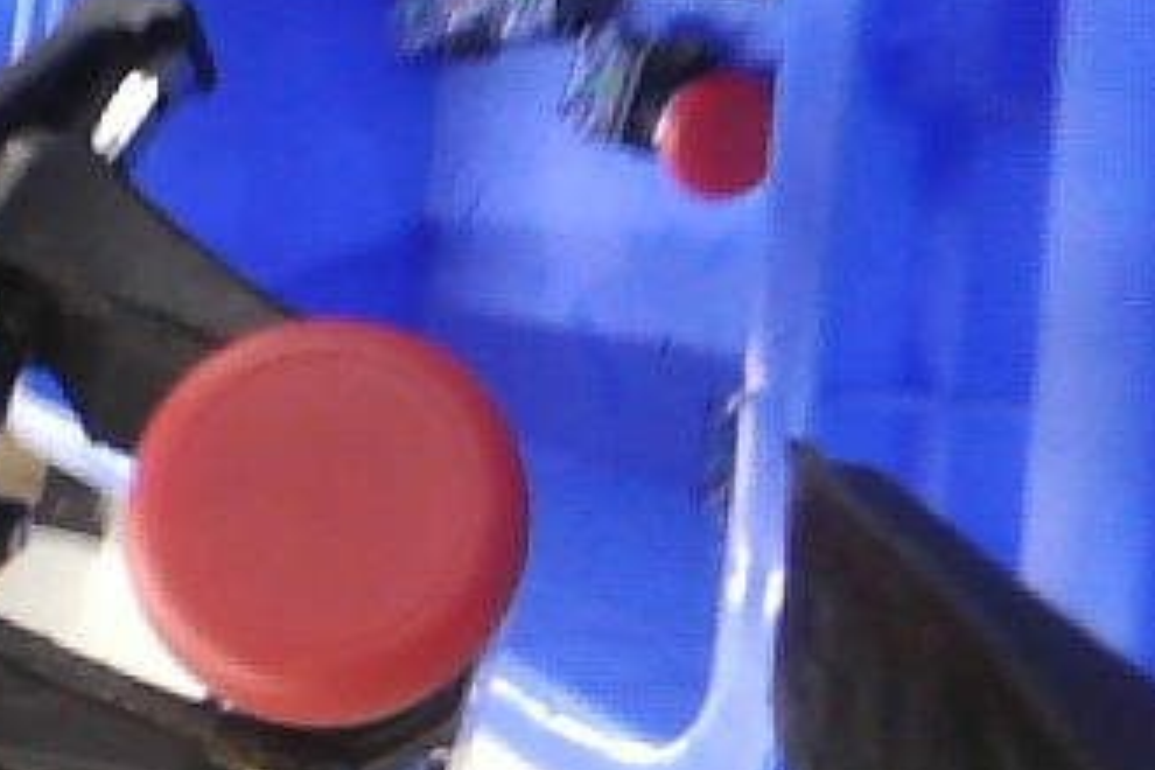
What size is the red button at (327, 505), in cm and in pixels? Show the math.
Real size ≈ 3.8 cm
Edges: (327, 320), (327, 726)
Apparent size = 726 - 320 = 406 px
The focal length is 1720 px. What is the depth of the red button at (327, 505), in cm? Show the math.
Depth = focal length · real size / apparent size = 1720 · 3.8 / 406 = 16.1 cm
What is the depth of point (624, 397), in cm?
55.1
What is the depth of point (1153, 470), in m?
0.188
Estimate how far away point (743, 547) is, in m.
0.242
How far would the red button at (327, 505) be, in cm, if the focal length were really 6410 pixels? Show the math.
Depth = focal length · real size / apparent size = 6410 · 3.8 / 406 = 60.0 cm
